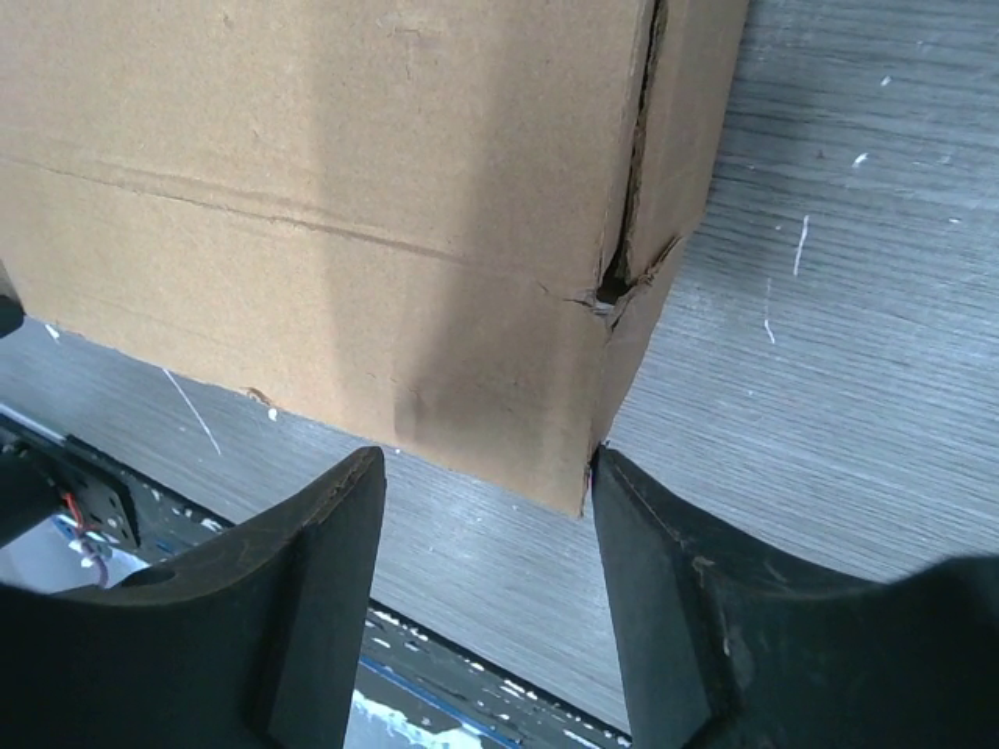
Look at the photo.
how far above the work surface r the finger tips ~3.1 in
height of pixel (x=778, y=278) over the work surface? ~0.0 in
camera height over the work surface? ~7.2 in
